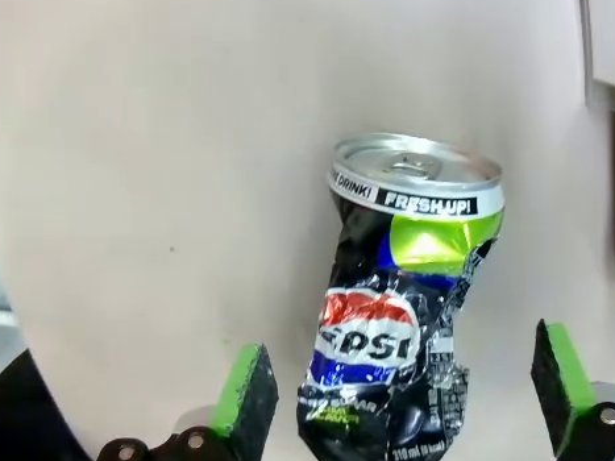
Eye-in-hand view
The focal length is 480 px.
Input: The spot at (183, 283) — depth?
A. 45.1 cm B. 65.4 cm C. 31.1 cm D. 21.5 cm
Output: D
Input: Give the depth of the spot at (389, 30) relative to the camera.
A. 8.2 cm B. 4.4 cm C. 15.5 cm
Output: C
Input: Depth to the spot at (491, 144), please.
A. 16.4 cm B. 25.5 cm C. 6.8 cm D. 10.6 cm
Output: A
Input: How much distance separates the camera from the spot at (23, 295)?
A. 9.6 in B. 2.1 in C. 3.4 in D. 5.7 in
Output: A
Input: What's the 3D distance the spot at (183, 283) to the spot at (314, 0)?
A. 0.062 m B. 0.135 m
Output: B
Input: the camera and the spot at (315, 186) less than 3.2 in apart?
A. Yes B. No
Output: B
